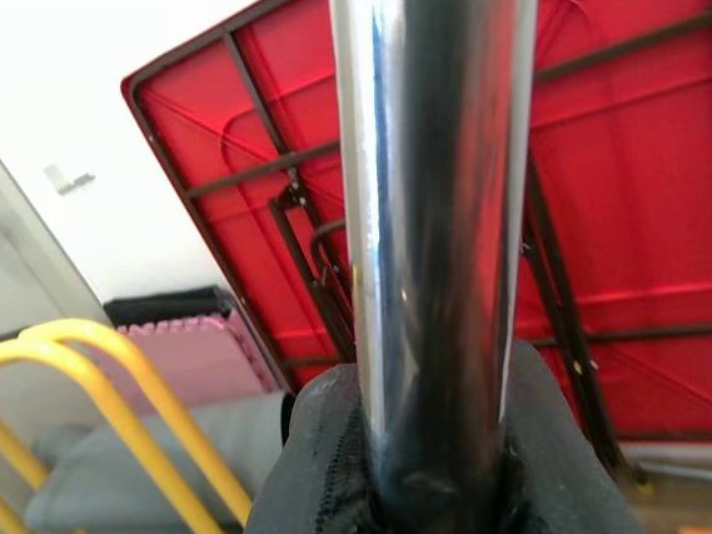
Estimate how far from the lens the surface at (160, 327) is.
around 1.256 m

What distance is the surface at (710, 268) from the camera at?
around 0.688 m

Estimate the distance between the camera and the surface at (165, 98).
around 0.881 m

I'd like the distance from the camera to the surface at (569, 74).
around 0.620 m

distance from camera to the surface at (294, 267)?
around 0.983 m

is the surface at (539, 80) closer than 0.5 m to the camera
no

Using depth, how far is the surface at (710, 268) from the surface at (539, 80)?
around 0.352 m

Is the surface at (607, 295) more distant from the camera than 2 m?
no

